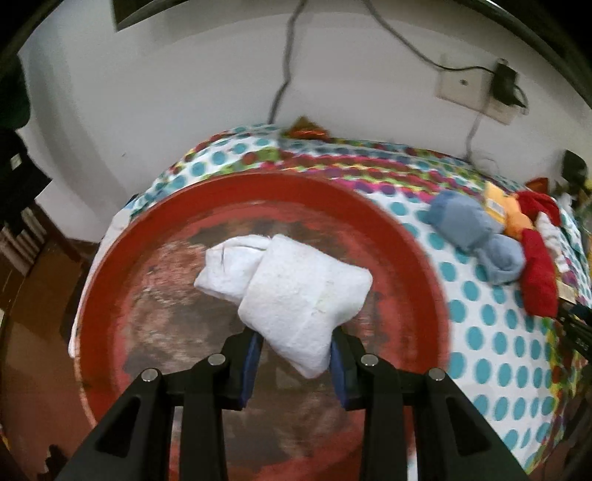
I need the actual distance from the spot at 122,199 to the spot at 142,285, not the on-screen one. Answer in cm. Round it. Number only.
64
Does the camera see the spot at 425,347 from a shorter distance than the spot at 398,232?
yes
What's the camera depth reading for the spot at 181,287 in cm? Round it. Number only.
20
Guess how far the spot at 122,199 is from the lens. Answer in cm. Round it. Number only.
62
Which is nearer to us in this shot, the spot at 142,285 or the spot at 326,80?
spot at 142,285
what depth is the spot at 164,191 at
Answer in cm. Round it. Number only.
29
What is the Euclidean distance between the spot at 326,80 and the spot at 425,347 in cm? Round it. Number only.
39
